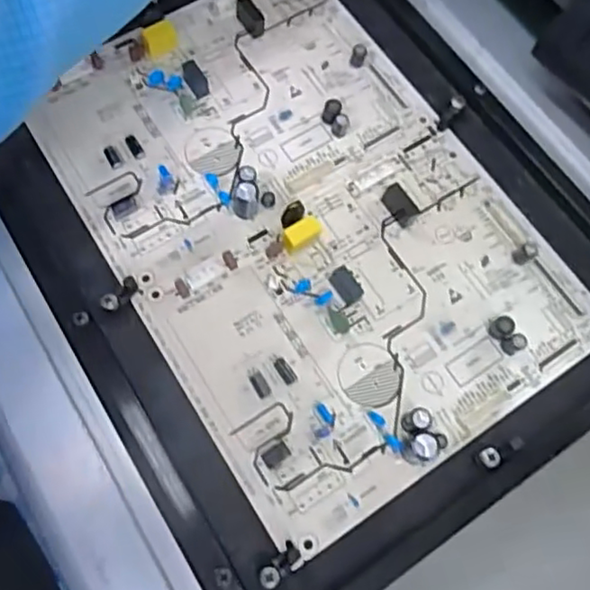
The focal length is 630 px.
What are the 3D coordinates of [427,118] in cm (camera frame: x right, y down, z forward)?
(7.5, -10.2, 36.1)

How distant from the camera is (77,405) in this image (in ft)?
0.959

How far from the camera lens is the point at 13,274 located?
305 mm

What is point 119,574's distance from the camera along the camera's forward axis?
26.9cm

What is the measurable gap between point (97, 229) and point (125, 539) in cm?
14.9

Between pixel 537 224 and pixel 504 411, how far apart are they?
0.348 feet

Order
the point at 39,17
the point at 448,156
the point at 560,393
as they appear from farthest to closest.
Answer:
the point at 448,156
the point at 560,393
the point at 39,17

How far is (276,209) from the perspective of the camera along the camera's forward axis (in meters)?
0.335

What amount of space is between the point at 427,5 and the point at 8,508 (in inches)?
17.21

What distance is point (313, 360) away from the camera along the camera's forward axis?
31.5 centimetres

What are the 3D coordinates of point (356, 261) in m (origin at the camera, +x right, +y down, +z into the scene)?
(0.031, -0.018, 0.331)

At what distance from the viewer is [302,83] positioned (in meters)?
0.361

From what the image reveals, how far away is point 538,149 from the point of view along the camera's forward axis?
364mm

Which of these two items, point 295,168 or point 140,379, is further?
point 295,168

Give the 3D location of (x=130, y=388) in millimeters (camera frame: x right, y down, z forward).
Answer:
(-79, 44, 301)

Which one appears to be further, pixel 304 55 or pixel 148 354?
pixel 304 55

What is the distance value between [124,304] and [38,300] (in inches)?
1.66

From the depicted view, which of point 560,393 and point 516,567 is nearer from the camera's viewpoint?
point 560,393

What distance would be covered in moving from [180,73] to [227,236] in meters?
0.102

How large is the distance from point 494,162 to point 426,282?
0.084 metres

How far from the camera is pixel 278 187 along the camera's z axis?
338 millimetres

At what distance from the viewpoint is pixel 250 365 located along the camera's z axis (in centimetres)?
31.2

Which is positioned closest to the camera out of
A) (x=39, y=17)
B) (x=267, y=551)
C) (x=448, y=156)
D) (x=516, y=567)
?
(x=39, y=17)
